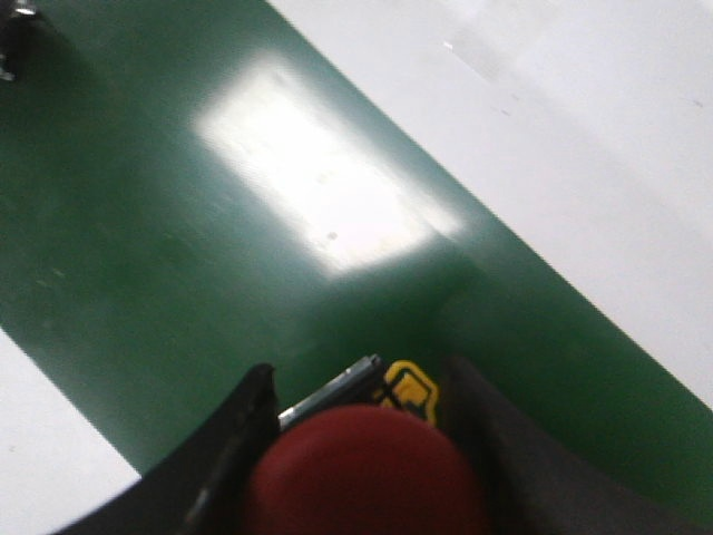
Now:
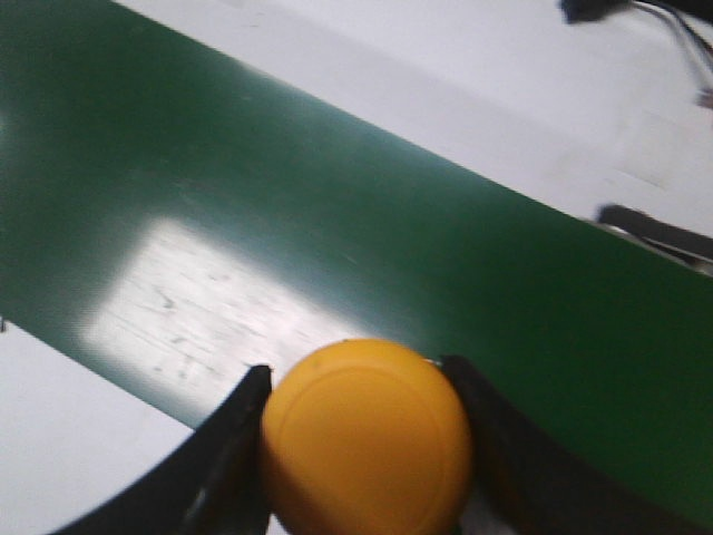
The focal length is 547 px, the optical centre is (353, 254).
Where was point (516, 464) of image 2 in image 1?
on the gripper
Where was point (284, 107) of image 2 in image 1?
[595, 346]
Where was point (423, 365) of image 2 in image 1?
moved
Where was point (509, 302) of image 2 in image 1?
out of view
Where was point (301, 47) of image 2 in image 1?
[568, 161]
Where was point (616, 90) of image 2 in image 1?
out of view
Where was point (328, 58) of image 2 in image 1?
[599, 187]
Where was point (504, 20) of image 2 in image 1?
out of view
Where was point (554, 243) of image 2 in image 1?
out of view
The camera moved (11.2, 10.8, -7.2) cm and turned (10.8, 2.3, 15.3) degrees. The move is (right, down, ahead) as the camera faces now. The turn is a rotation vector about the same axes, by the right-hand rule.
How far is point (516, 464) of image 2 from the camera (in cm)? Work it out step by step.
Same point in image 1: it moves with the camera, so can't triangulate
Estimated depth ≈ 7.5 cm
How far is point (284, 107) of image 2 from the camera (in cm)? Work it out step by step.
Same point in image 1: (595, 346)
Lens distortion: small
Corrected for the turn = (595, 346) rotated by (-10.8, -2.3, -15.3) degrees = (608, 385)
Disparity in x = 608 - 284 = 324 px
Pixels from centre = 608 - 353 = 255 px
Depth = (focal length × move right - pixels from centre × move ahead) / disparity = (547 × 11.2 - 255 × (-7.2)) / 324 = (6126.4 - (-1836)) / 324 = 7962.4 / 324 = 24.6 cm
